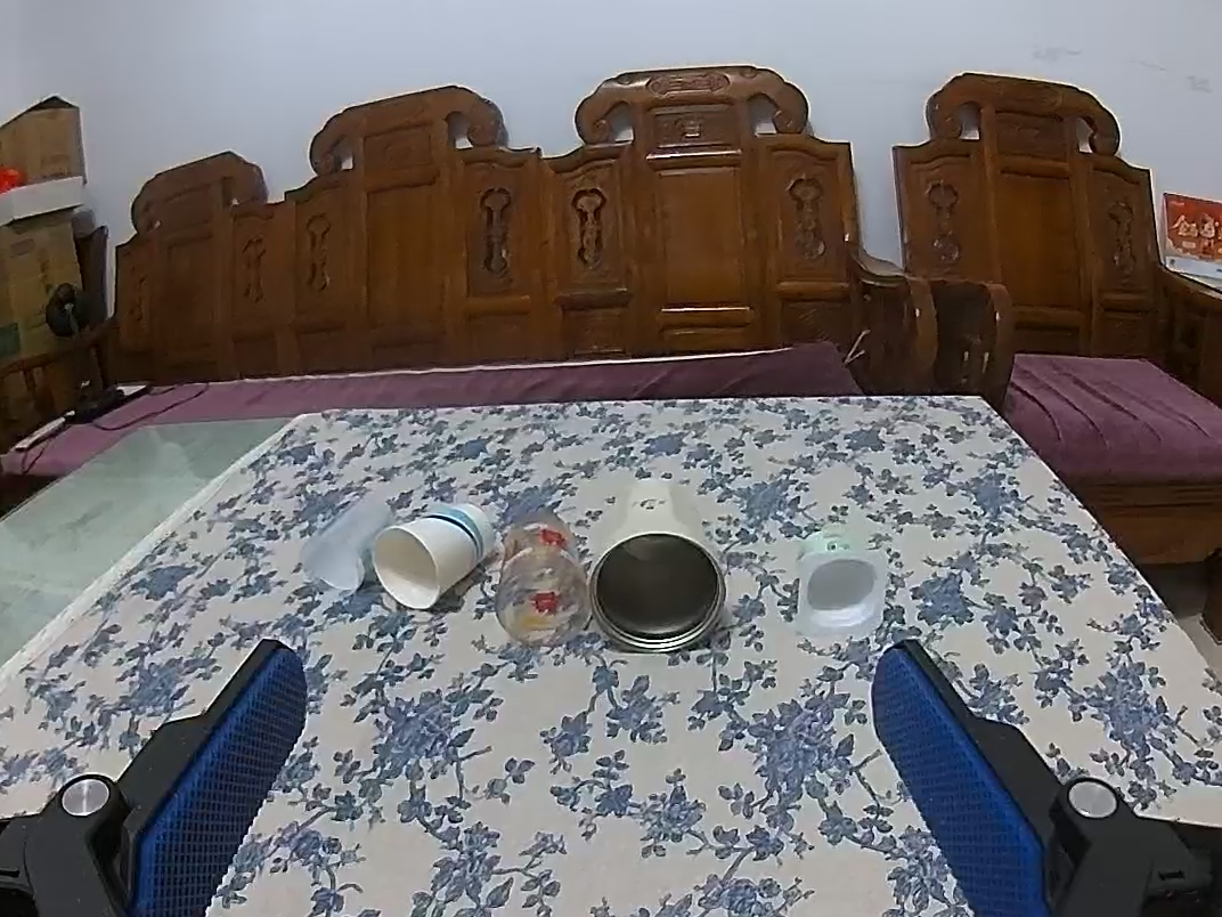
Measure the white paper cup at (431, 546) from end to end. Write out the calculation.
True span ≈ 10.1 cm
Opposite edges: (384, 587), (477, 508)
Apparent span = √((477 - 384)² + (587 - 508)²) = 122 px
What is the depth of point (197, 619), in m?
0.531
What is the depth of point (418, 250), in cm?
162.3
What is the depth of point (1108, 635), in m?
0.400
